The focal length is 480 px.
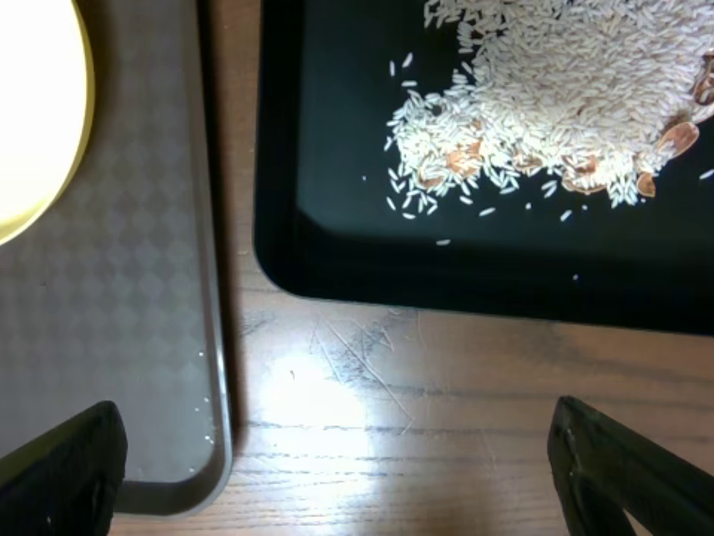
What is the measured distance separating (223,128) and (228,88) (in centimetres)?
1.9

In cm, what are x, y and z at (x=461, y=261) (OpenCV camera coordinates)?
(5.1, -0.3, 24.1)

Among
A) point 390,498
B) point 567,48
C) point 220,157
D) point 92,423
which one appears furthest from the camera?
point 390,498

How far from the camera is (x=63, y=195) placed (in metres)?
0.249

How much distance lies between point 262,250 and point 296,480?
0.142 metres

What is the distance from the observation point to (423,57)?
22.3cm

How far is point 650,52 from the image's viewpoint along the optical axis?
211mm

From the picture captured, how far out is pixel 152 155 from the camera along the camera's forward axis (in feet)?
0.791

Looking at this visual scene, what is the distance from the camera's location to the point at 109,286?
0.843ft

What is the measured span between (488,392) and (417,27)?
0.598ft

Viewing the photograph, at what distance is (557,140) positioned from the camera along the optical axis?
223 mm

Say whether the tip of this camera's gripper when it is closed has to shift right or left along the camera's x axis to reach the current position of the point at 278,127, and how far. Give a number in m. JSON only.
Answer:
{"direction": "left", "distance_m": 0.031}

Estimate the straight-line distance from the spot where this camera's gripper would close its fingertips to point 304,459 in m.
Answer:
0.192

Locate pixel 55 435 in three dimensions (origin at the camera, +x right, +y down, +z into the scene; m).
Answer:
(-0.049, 0.027, 0.074)

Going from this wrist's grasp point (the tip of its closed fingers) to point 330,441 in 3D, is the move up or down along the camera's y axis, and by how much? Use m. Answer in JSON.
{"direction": "down", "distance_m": 0.062}

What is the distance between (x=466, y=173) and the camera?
0.231 m

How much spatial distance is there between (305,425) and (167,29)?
0.217m

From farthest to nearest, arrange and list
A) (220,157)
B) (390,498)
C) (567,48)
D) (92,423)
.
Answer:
(390,498), (220,157), (567,48), (92,423)

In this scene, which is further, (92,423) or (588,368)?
(588,368)

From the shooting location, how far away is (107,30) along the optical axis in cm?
23.1

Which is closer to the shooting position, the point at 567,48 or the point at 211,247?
the point at 567,48

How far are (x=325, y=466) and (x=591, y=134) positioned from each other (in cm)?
21.6

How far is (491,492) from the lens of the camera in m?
0.266

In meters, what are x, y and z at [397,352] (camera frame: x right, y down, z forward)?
(0.021, 0.044, 0.254)

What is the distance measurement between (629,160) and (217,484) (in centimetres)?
26.2

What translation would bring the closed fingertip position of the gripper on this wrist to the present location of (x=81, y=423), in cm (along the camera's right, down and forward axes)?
(-4.1, -0.8, -1.6)

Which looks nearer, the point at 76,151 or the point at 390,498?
the point at 76,151
